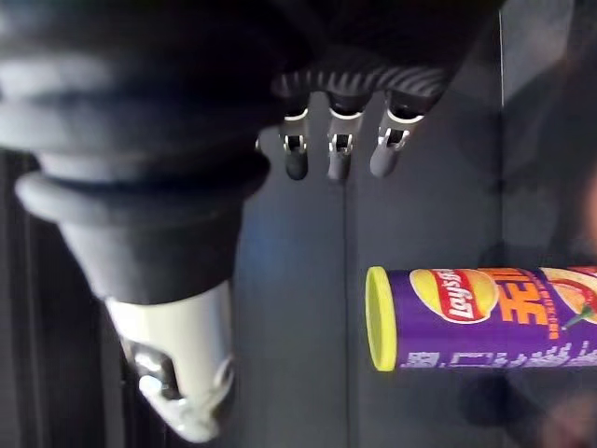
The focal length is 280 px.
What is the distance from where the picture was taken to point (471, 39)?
0.065 metres

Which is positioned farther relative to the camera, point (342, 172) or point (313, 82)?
point (342, 172)

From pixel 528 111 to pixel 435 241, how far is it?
183 millimetres

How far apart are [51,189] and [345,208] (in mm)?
351

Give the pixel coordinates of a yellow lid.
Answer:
(377, 317)

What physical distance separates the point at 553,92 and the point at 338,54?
363 mm

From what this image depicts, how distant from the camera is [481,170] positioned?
0.374 metres

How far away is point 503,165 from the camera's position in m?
0.371

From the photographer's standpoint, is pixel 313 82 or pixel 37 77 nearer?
pixel 37 77

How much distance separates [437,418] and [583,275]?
0.289 metres

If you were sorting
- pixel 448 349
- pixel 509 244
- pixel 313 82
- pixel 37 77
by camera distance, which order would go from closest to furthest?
pixel 37 77 → pixel 313 82 → pixel 448 349 → pixel 509 244

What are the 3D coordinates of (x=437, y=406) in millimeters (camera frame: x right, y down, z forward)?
(191, 223, 364)

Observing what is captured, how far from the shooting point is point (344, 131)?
0.157 meters

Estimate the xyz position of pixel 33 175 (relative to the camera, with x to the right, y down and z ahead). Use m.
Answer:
(-0.050, -0.011, 0.054)

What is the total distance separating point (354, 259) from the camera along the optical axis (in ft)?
1.233

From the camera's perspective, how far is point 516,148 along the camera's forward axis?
0.346 m

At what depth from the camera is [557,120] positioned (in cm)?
28.5

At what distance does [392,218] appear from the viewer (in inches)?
14.81
